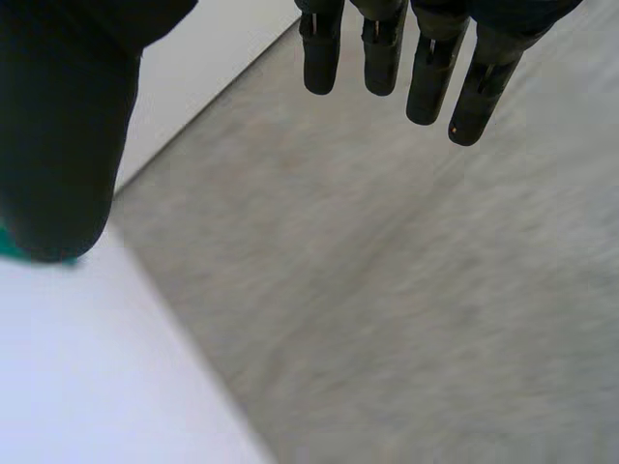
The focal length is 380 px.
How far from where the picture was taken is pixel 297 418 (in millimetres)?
626

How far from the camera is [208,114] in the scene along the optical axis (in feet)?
3.173

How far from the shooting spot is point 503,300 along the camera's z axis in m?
0.600

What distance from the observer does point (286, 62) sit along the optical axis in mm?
955

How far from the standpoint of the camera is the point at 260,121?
0.904 metres

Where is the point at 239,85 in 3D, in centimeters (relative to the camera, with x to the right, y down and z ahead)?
(-17.1, -36.8, 97.4)

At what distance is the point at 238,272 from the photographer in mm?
764

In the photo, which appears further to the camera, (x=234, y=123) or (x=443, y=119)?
(x=234, y=123)

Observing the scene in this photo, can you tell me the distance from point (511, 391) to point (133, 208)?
857 mm

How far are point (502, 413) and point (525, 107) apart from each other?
0.539m

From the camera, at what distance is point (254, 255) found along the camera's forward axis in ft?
2.520

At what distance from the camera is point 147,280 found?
2.708 feet

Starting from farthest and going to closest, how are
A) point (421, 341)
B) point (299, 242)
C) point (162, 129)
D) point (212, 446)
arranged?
point (162, 129) > point (299, 242) > point (421, 341) > point (212, 446)

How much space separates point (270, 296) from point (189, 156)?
429 millimetres

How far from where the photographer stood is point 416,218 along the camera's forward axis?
2.280 ft

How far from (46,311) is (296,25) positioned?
87.8cm

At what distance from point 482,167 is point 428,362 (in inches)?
14.23

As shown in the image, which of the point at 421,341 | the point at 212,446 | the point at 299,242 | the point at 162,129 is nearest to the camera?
the point at 212,446

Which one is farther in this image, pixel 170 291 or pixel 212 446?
pixel 170 291

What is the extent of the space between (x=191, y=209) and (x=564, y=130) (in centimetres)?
75.9

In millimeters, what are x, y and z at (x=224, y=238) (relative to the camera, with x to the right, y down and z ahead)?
(-171, 20, 806)

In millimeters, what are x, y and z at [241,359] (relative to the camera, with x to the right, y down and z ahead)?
(-118, 238, 694)
